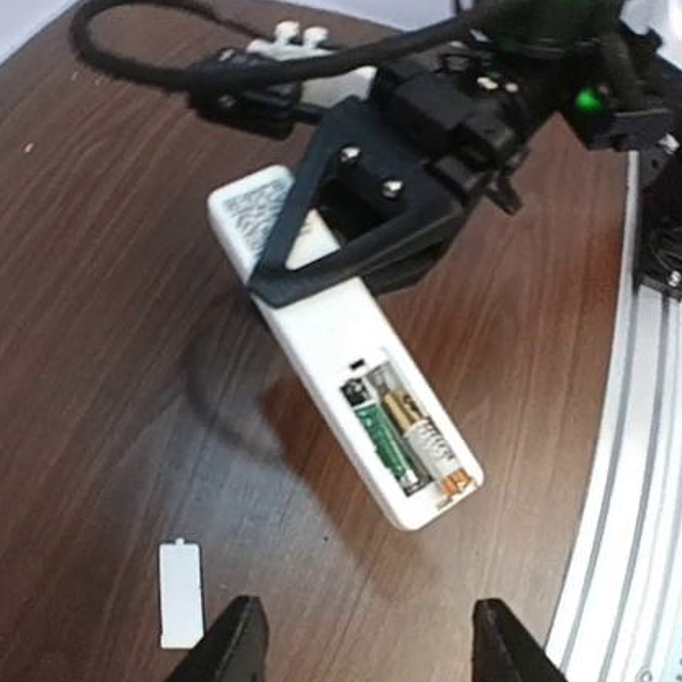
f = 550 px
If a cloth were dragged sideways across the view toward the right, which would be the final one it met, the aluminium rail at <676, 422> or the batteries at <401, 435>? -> The aluminium rail
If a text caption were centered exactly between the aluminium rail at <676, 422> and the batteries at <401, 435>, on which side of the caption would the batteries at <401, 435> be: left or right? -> Left
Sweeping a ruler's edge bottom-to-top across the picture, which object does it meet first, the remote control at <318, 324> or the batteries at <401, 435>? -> The batteries
